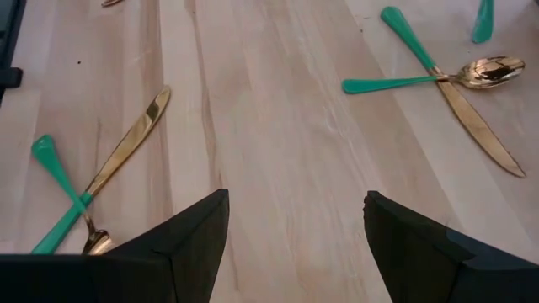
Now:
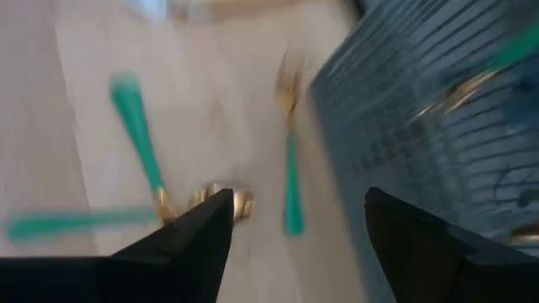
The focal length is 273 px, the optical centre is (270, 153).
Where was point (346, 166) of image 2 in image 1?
out of view
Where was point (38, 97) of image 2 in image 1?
[337, 21]
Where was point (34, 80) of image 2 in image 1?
[333, 13]
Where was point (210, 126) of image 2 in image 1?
[454, 28]
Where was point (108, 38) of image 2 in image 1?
out of view
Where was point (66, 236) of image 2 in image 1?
[375, 93]
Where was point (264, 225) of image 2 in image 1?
[527, 90]
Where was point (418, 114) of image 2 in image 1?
out of view
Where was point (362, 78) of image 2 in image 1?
out of view
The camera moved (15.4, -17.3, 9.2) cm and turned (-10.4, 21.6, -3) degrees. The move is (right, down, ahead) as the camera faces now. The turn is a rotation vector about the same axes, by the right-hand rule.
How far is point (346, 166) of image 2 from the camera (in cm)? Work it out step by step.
Same point in image 1: out of view, so can't triangulate
Estimated depth ≈ 24.1 cm
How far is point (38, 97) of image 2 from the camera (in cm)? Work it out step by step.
Same point in image 1: (337, 21)
Lens distortion: small
With the camera's turn undone = (337, 21) rotated by (10.4, -21.6, 3) degrees = (243, -41)
Shift in x = 243 - 38 = 205 px
Pixels from centre = 243 - 270 = -27 px
Depth = (focal length · move right - pixels from centre · move ahead) / shift = (273 · 15.4 - (-27) · 9.2) / 205 = (4204.2 - (-248.4)) / 205 = 4452.6 / 205 = 21.7 cm
